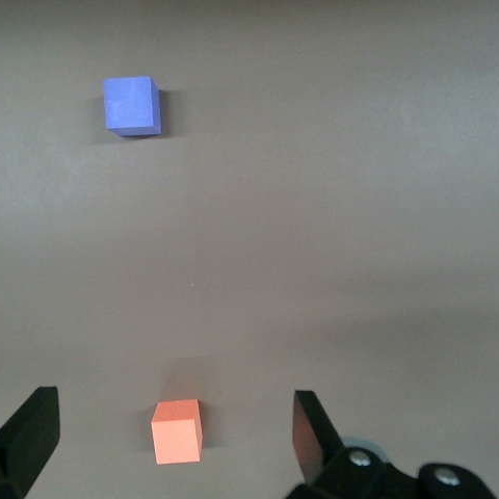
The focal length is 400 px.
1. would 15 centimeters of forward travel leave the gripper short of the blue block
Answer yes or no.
Yes
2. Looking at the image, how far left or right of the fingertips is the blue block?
Left by 7.8 centimeters
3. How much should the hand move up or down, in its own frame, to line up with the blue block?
Up by 20.9 centimeters
